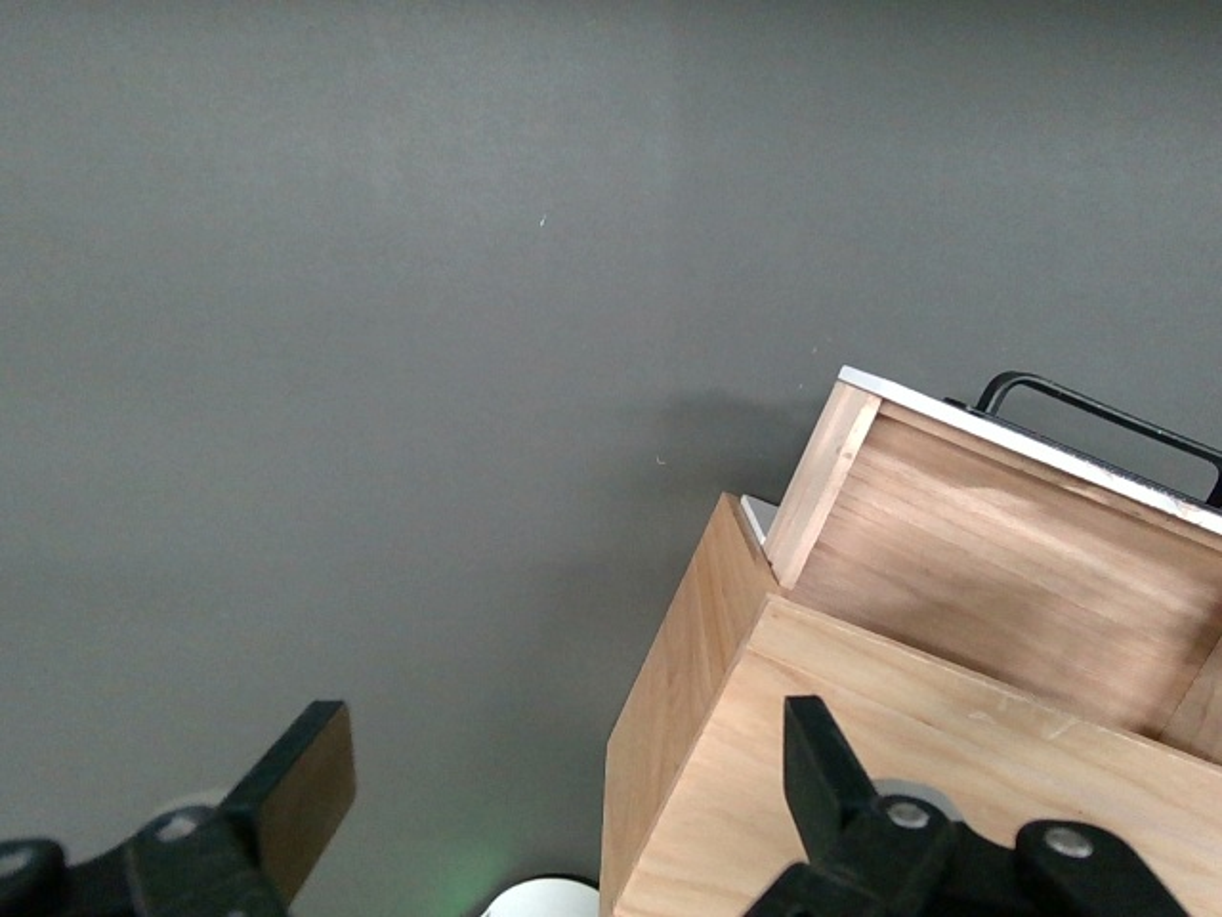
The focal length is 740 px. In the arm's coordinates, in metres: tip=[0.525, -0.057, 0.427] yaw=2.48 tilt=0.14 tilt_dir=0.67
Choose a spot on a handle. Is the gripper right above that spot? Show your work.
Handle: at (1003, 383)
Spot straight below the gripper: (622, 422)
Gap right in the image ≈ 0.223 m
Gap up in the image ≈ 0.046 m
Image right, in the arm's axes = (cos(yaw), sin(yaw)) = (cos(2.48), sin(2.48)) = (-0.789, 0.614)
Image up, in the arm's axes = (-sin(yaw), cos(yaw)) = (-0.614, -0.789)
Move = gap right × image right + gap up × image up = 0.223 × (-0.789, 0.614) + 0.046 × (-0.614, -0.789) = (-0.204, 0.101) m
New position = tip + move = (0.525, -0.057) + (-0.204, 0.101) = (0.321, 0.044) m
Length of the move = √((-0.204)² + 0.101²) = 0.228 m
Lined up (within 0.02 m)? 0.228 ≥ 0.02, so no
